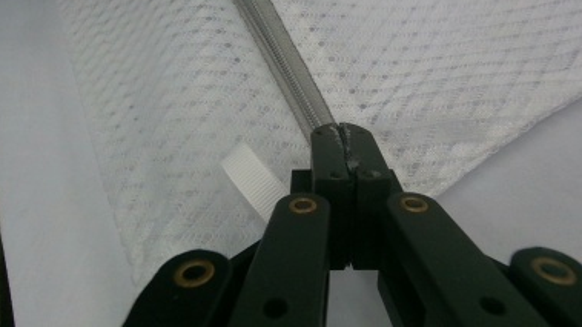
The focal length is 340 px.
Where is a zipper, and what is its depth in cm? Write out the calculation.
Location: (284, 60)
Edges: (260, 48), (287, 34)
Span in the image = √((287 - 260)² + (48 - 34)²) = 30 px
Actual span ≈ 1.1 cm
Depth = focal length · actual span / span in the image = 340 · 1.1 / 30 = 12.5 cm
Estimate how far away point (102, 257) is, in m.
0.12
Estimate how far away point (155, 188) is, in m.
0.11
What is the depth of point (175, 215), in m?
0.10
